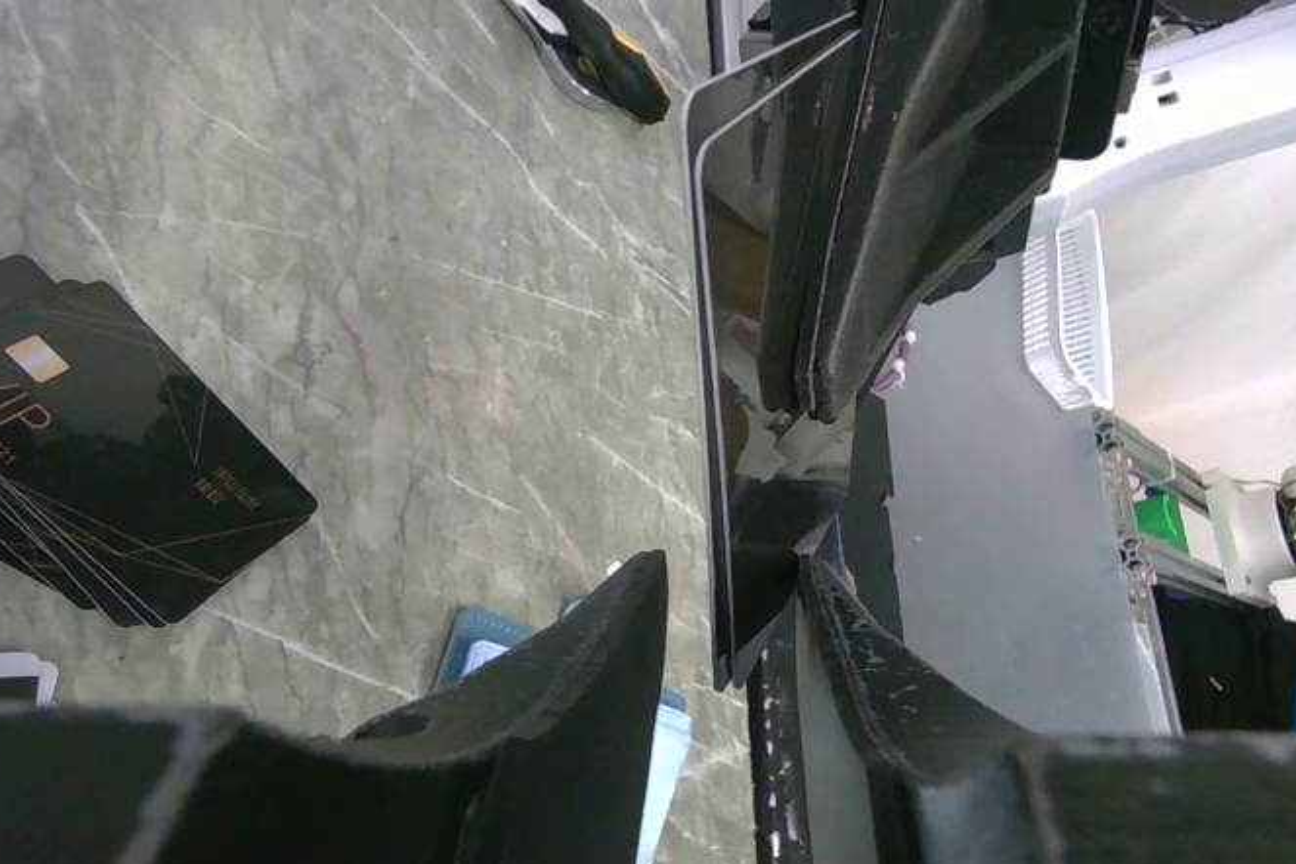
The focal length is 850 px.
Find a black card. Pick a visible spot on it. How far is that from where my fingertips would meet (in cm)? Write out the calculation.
Where the fingertips would meet: at (729, 573), depth: about 14.9 cm
Black card: at (79, 405), depth: about 22.4 cm
Forward = object depth - fingertip depth = 22.4 - 14.9 = 7.5 cm
Right of the fingertips: about -17.8 cm
Down from the fingertips: about -3.6 cm
Distance = sqrt(forward^2 + right^2 + down^2) = sqrt(7.5^2 + (-17.8)^2 + (-3.6)^2) = 19.6 cm
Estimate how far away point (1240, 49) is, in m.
0.36
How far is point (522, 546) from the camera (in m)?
0.32
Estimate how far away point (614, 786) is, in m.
0.10
